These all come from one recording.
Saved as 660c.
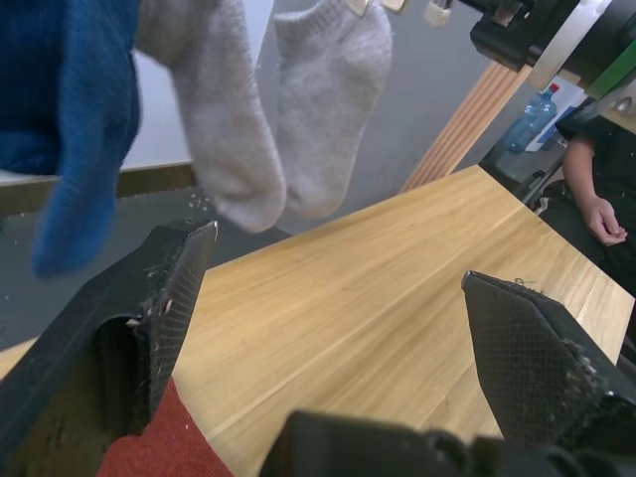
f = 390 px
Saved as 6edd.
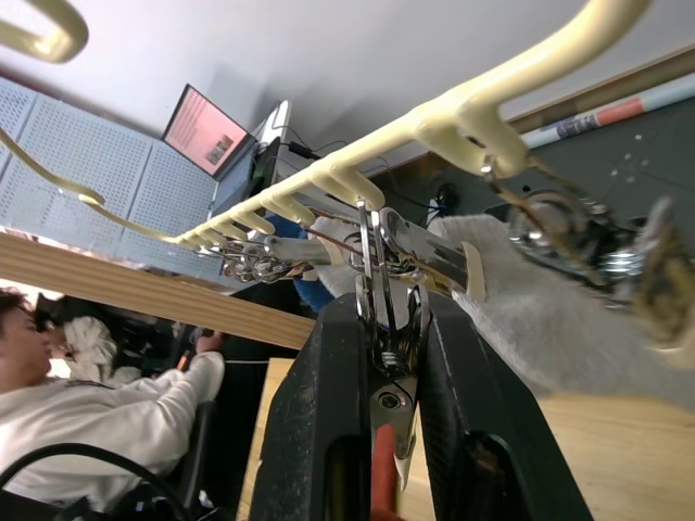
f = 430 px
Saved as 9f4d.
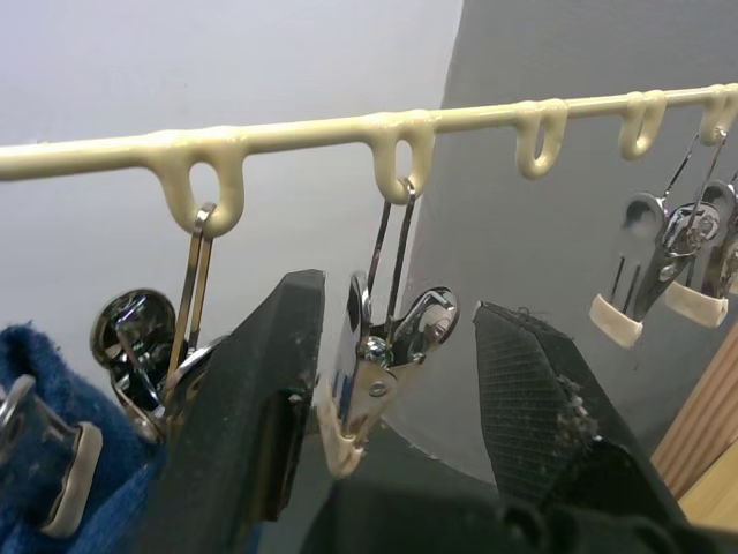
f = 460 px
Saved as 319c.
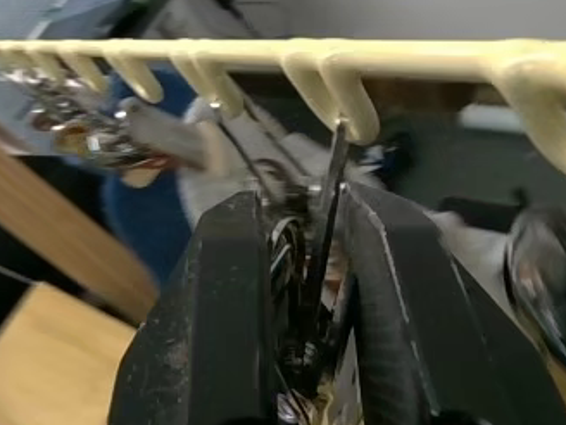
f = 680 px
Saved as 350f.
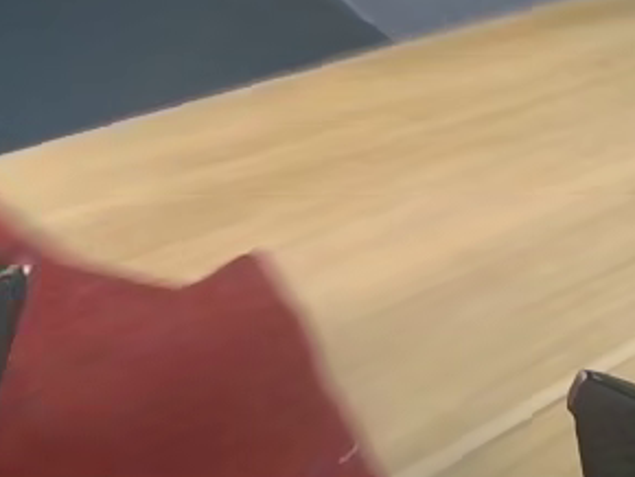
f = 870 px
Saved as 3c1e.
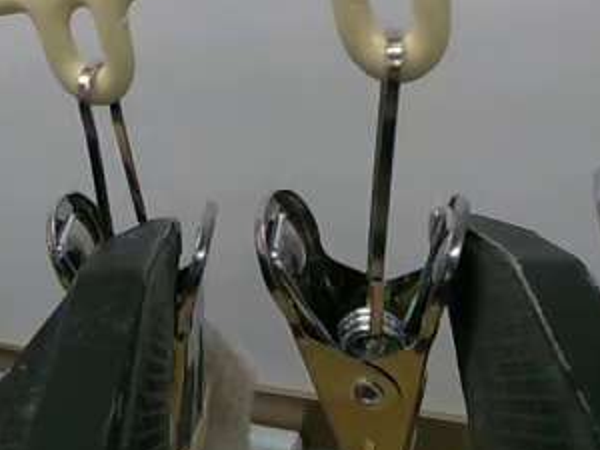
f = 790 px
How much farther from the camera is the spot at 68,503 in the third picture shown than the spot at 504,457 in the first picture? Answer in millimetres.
35

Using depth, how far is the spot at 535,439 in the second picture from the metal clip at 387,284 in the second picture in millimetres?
39

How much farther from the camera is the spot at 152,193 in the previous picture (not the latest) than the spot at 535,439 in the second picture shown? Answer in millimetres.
151

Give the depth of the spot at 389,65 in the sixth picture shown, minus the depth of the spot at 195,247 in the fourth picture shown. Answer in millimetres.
28

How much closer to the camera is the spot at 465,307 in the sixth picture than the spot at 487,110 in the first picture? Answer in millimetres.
369

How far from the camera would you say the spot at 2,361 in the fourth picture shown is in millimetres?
614

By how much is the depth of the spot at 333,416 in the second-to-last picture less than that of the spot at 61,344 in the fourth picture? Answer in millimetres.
381

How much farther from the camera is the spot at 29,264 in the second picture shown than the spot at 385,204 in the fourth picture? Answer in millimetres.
346

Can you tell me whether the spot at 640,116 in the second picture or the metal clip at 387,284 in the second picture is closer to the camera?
metal clip at 387,284 in the second picture

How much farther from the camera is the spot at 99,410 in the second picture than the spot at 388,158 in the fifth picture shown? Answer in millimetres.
684

